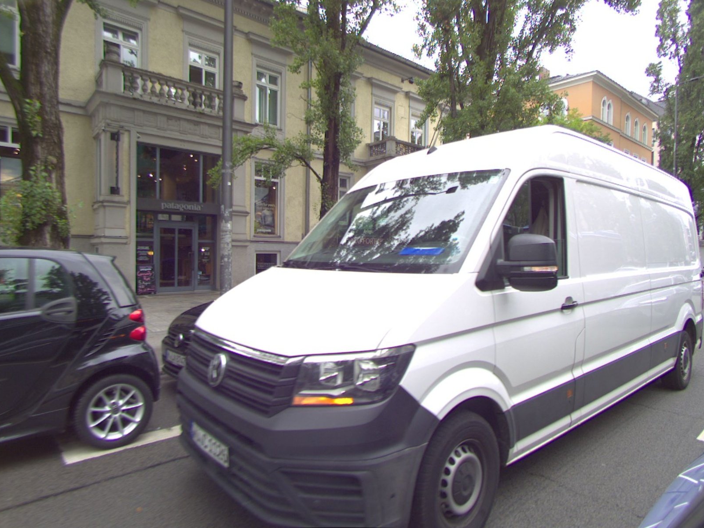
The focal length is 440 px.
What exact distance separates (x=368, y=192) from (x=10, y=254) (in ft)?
9.10

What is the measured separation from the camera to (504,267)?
2.51 meters

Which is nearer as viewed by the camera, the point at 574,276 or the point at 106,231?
the point at 574,276

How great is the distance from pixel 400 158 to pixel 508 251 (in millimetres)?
1653

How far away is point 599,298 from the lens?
3.41m

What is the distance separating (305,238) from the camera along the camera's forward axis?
12.6 feet

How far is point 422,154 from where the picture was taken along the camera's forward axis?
358 centimetres

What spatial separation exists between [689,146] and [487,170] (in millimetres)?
39670

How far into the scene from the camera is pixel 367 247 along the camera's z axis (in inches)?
124

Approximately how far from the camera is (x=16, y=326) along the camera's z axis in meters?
2.98

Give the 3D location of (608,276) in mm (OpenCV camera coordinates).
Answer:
(2046, 97, 3531)

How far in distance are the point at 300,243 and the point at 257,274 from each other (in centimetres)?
65

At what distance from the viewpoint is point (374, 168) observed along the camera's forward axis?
4188 mm

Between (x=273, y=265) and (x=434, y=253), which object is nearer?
(x=434, y=253)

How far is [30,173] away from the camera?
718 centimetres

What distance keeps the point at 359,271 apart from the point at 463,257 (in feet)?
1.94

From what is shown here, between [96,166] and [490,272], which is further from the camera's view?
[96,166]

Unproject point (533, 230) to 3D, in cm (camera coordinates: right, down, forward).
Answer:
(120, -22, 291)

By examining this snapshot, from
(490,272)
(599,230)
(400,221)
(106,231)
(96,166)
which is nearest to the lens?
(490,272)

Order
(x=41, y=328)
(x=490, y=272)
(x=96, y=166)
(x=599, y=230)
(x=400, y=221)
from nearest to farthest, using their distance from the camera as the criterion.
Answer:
(x=490, y=272) → (x=41, y=328) → (x=599, y=230) → (x=400, y=221) → (x=96, y=166)

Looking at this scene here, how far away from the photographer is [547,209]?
3.49 metres

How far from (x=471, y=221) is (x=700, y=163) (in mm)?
40301

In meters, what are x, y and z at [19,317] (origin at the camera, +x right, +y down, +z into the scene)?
(-2.35, 0.37, 3.04)
